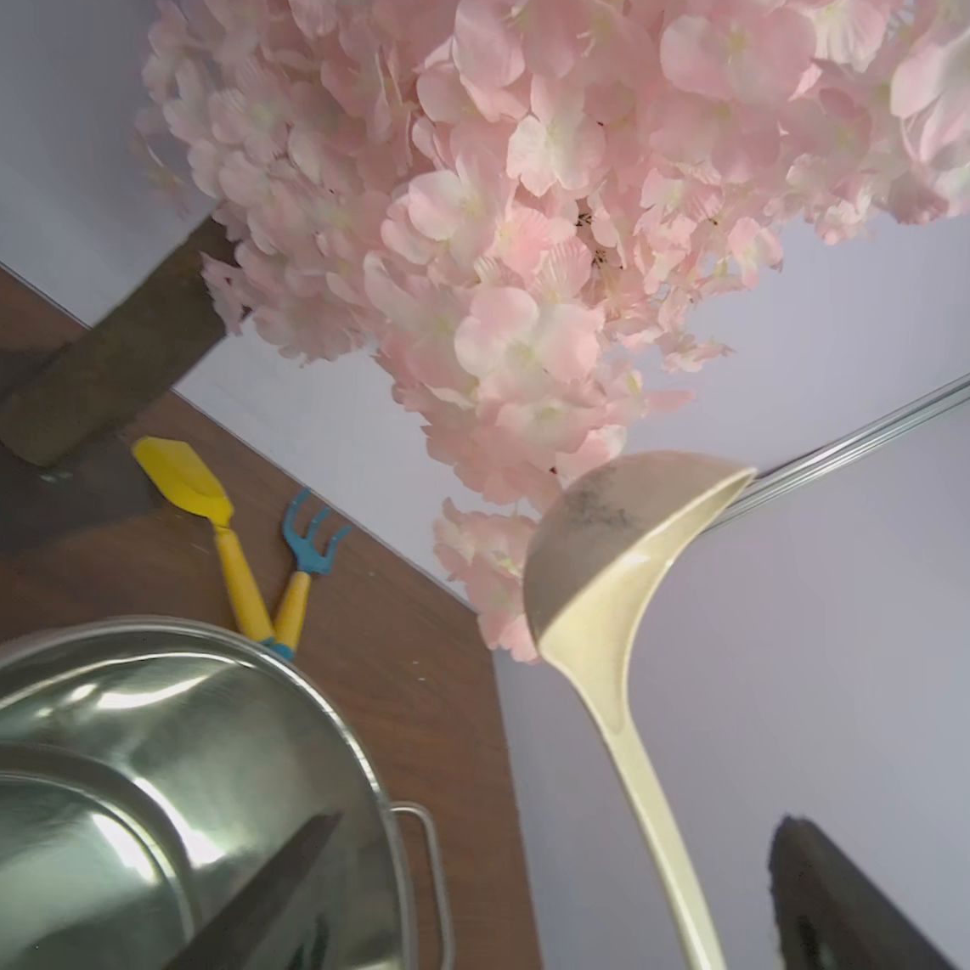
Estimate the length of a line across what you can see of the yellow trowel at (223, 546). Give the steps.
Actual size ≈ 20.0 cm
Edge pixels: (157, 438), (272, 626)
Size in the image = √((272 - 157)² + (626 - 438)²) = 220 px
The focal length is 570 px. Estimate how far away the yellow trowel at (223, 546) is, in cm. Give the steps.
Distance = focal length × actual size / size in the image = 570 × 20.0 / 220 = 51.8 cm
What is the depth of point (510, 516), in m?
0.236
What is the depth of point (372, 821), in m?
0.342
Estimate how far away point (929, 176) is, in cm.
15.7
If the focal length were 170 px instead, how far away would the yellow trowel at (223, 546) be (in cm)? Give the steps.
Distance = focal length × actual size / size in the image = 170 × 20.0 / 220 = 15.5 cm
